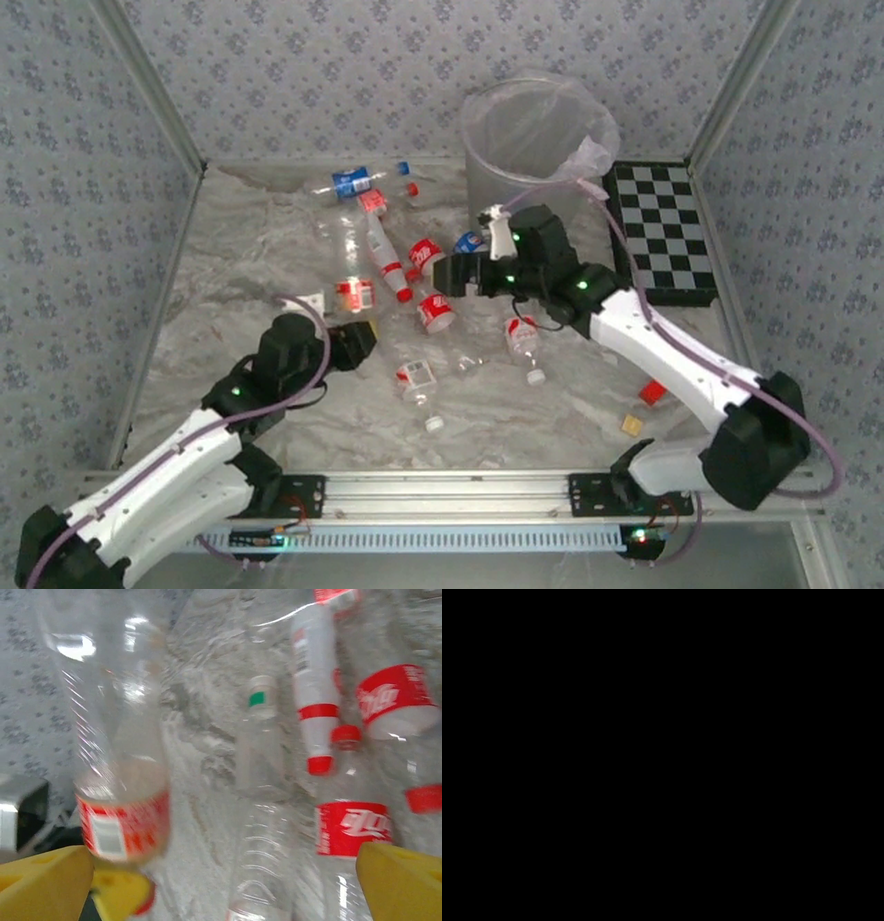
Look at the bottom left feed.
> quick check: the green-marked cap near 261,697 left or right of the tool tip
Right
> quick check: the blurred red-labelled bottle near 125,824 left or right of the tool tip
Left
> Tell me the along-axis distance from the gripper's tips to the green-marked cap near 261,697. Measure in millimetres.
274 mm
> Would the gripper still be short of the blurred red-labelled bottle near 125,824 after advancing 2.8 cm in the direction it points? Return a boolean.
True
